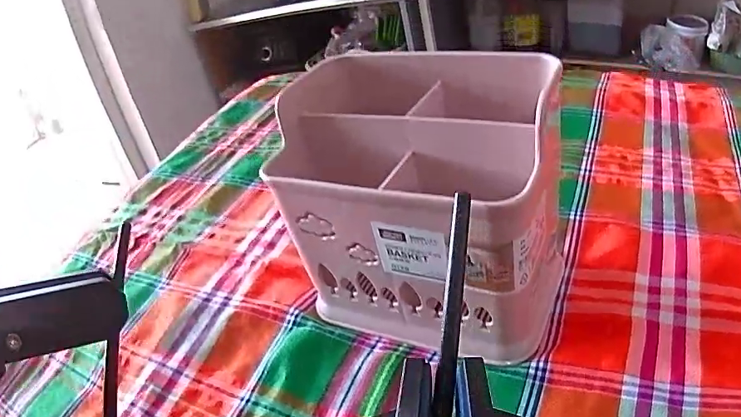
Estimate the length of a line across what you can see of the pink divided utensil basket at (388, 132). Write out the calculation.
Physical size ~ 17.1 cm
Edges: (410, 53), (414, 343)
Apparent size = sqrt((414 - 410)**2 + (343 - 53)**2) = 290 px
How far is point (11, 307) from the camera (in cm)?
10.0
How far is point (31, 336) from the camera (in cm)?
10.3
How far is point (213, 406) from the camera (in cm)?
28.2
